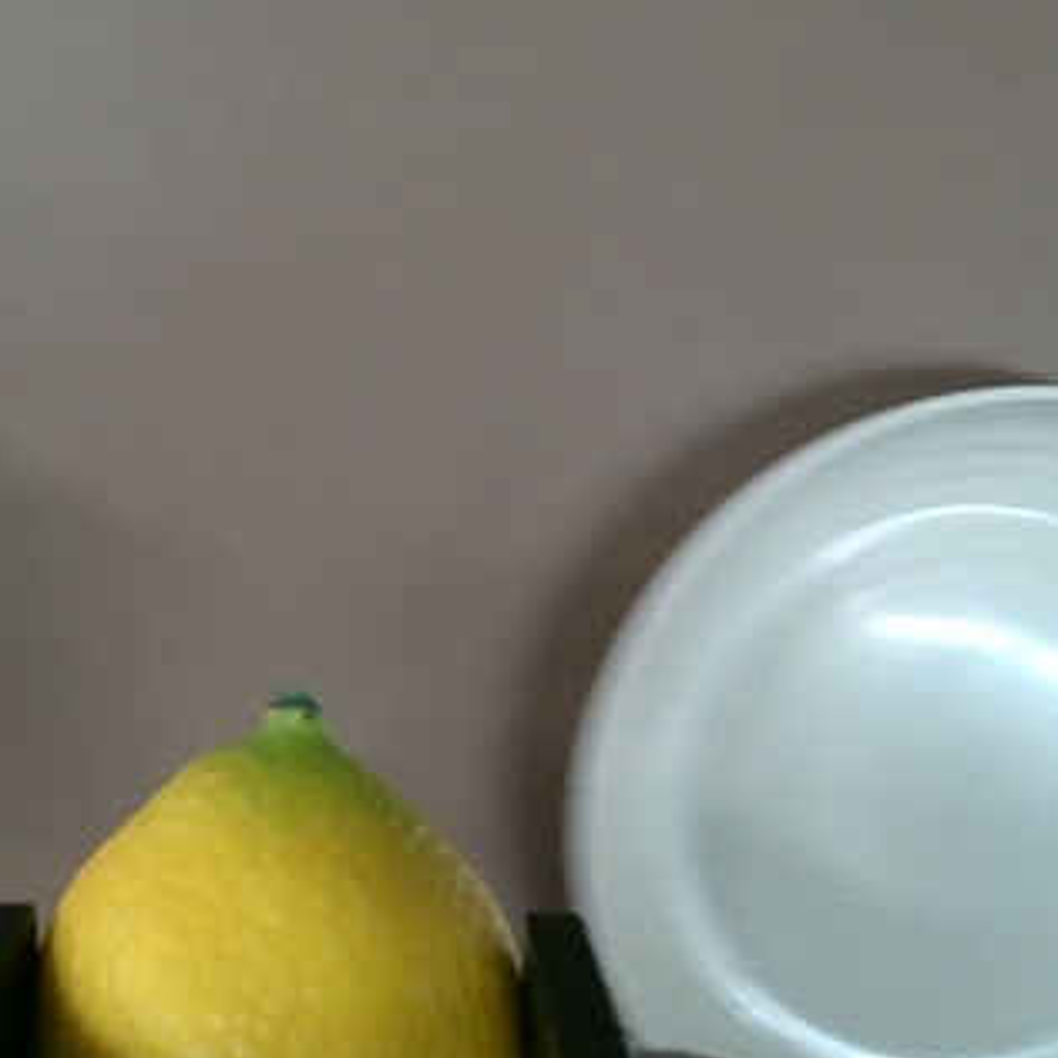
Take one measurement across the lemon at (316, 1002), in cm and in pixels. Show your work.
Physical size ≈ 5.3 cm
Edge pixels: (41, 1002), (515, 1002)
Size in pixels = 515 − 41 = 474 px
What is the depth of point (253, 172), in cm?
29.7
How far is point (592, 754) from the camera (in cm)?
29.0
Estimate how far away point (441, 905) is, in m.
0.146
